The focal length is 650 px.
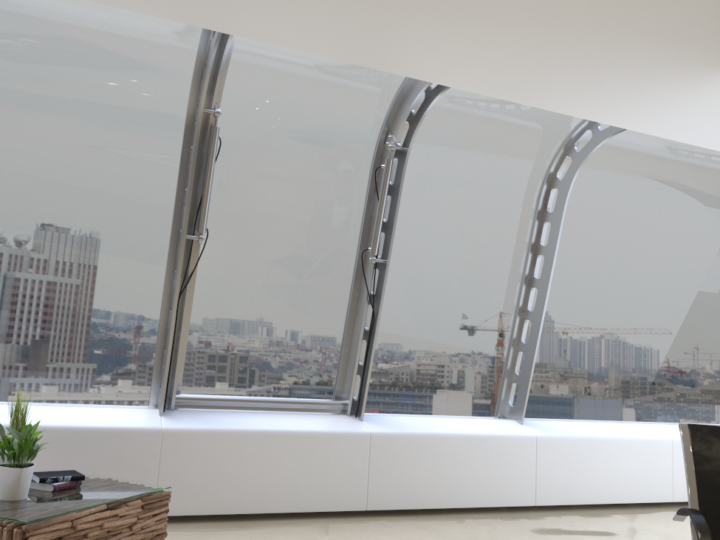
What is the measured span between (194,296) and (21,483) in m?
2.07

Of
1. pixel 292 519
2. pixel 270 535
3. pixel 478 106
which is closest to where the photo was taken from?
pixel 270 535

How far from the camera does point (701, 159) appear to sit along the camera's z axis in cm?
596

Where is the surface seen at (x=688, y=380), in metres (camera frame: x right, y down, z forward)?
(3.43, 1.15, 6.80)

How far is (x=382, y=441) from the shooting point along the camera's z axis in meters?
5.06

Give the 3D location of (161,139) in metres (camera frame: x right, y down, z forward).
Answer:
(-1.41, -0.93, 4.66)

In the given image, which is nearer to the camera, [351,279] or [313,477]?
[313,477]

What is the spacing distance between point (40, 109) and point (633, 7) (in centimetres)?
367

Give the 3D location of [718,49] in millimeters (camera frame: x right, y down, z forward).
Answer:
(1909, -1171, 3469)

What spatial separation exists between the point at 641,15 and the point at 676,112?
134 centimetres

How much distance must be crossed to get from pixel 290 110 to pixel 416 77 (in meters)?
1.19

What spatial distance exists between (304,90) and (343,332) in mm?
1944

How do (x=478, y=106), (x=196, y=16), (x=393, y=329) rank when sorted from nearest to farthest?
1. (x=196, y=16)
2. (x=478, y=106)
3. (x=393, y=329)

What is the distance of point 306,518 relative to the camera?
481cm

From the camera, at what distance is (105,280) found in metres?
4.70

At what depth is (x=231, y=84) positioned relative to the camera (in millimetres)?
4629

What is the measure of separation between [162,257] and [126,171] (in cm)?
66

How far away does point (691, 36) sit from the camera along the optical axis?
132 inches

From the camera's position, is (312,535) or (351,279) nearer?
(312,535)

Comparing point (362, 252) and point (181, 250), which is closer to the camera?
point (181, 250)

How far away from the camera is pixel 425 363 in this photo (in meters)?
5.70

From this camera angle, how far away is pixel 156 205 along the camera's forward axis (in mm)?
4729

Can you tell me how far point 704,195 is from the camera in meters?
6.34
